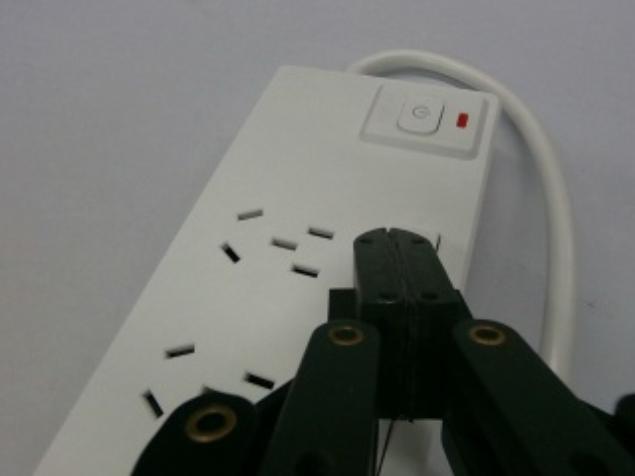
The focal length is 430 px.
Let me know the depth of the spot at [598, 375]. around 11.7cm
Distance from the spot at [387, 119] to the small red light at pixel [465, 119]? around 2.5cm
For the spot at [124, 141] and the small red light at pixel [465, 119], which is farther from the camera? the spot at [124, 141]
What distance separates the spot at [598, 375] from the spot at [124, 141]? around 20.3cm
So how far away from us is the spot at [435, 165] in this picture? around 13.3cm
Can you tell how far the spot at [165, 302] is from the camera? around 12.3cm
